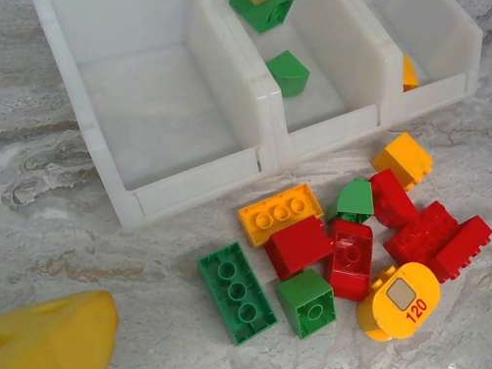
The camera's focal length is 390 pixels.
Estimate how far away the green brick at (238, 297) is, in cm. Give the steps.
True size ≈ 6.2 cm
Endpoints: (216, 252), (257, 334)
Size in pixels = √((257 - 216)² + (334 - 252)²) = 92 px
Distance = focal length × true size / size in pixels = 390 × 6.2 / 92 = 26.3 cm
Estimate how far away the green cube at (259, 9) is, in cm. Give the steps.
True size ≈ 4.7 cm
Endpoints: (231, 6), (287, 12)
Size in pixels = √((287 - 231)² + (12 - 6)²) = 56 px
Distance = focal length × true size / size in pixels = 390 × 4.7 / 56 = 32.7 cm
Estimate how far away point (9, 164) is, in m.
0.28
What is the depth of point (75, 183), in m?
0.29
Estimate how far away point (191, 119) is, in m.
0.34
